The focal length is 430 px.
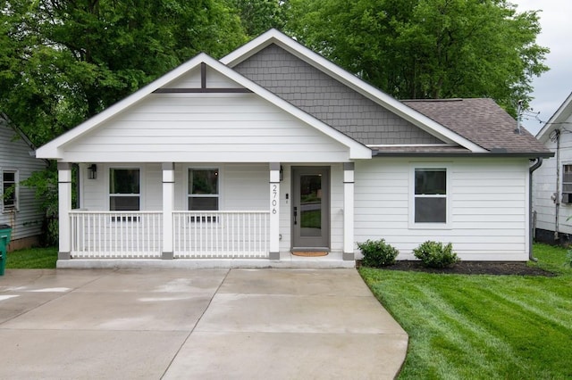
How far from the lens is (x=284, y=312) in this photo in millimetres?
6371

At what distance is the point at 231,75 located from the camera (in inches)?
370

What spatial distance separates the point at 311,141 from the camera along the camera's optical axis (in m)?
9.63

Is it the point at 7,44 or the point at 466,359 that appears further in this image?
the point at 7,44

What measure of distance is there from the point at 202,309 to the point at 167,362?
1899 mm

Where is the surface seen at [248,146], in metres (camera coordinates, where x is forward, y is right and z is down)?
(9.68, -0.84, -0.98)

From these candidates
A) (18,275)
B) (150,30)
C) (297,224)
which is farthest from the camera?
(150,30)

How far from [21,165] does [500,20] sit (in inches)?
889

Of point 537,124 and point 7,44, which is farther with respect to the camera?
point 537,124

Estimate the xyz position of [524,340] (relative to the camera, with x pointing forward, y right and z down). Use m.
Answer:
(5.25, 2.92, 1.85)

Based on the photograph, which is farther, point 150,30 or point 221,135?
point 150,30

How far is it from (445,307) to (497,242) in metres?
4.80

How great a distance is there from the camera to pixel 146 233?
10820mm

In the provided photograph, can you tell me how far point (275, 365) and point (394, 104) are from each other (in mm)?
7914

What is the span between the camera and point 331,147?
9625mm

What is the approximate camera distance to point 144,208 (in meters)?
11.1

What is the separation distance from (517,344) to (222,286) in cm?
482

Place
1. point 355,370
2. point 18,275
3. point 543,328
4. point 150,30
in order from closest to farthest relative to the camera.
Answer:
point 355,370, point 543,328, point 18,275, point 150,30

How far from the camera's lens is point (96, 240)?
35.0 feet

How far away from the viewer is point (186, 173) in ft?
36.2

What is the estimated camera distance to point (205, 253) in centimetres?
990

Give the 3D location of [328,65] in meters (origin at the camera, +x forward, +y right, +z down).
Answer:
(11.12, 1.10, -3.24)

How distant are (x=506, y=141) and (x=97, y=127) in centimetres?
981
